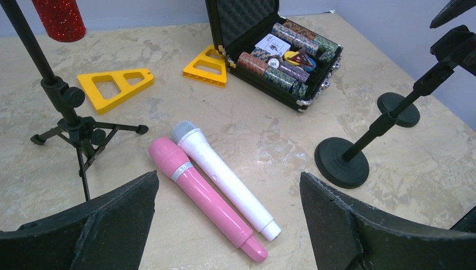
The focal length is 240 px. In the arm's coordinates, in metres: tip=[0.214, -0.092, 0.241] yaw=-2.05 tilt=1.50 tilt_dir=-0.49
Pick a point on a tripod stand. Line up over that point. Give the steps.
Tripod stand: pixel (67, 97)
Spot straight below the gripper: (200, 256)
Gap right in the image ≈ -0.159 m
Gap up in the image ≈ 0.110 m
Image right, in the arm's axes = (cos(yaw), sin(yaw)) = (cos(-2.05), sin(-2.05)) = (-0.461, -0.887)
Image up, in the arm's axes = (-sin(yaw), cos(yaw)) = (0.887, -0.461)
Move = gap right × image right + gap up × image up = -0.159 × (-0.461, -0.887) + 0.110 × (0.887, -0.461) = (0.171, 0.090) m
New position = tip + move = (0.214, -0.092) + (0.171, 0.090) = (0.385, -0.002) m
Distance to move = √(0.171² + 0.090²) = 0.193 m
Lined up before the move (within 0.02 m)? 0.193 ≥ 0.02, so no
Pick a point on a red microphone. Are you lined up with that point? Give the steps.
Red microphone: pixel (63, 34)
Spot straight below the gripper: (200, 256)
Gap right in the image ≈ -0.185 m
Gap up in the image ≈ 0.185 m
Image right, in the arm's axes = (cos(yaw), sin(yaw)) = (cos(-2.05), sin(-2.05)) = (-0.461, -0.887)
Image up, in the arm's axes = (-sin(yaw), cos(yaw)) = (0.887, -0.461)
Move = gap right × image right + gap up × image up = -0.185 × (-0.461, -0.887) + 0.185 × (0.887, -0.461) = (0.249, 0.079) m
New position = tip + move = (0.214, -0.092) + (0.249, 0.079) = (0.463, -0.013) m
Distance to move = √(0.249² + 0.079²) = 0.261 m
Lined up (within 0.02 m)? 0.261 ≥ 0.02, so no
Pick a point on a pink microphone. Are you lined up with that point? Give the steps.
Pink microphone: pixel (169, 157)
Spot straight below the gripper: (200, 256)
Gap right in the image ≈ -0.062 m
Gap up in the image ≈ 0.126 m
Image right, in the arm's axes = (cos(yaw), sin(yaw)) = (cos(-2.05), sin(-2.05)) = (-0.461, -0.887)
Image up, in the arm's axes = (-sin(yaw), cos(yaw)) = (0.887, -0.461)
Move = gap right × image right + gap up × image up = -0.062 × (-0.461, -0.887) + 0.126 × (0.887, -0.461) = (0.140, -0.003) m
New position = tip + move = (0.214, -0.092) + (0.140, -0.003) = (0.354, -0.095) m
Distance to move = √(0.140² + (-0.003)²) = 0.140 m
Lined up (within 0.02 m)? 0.140 ≥ 0.02, so no
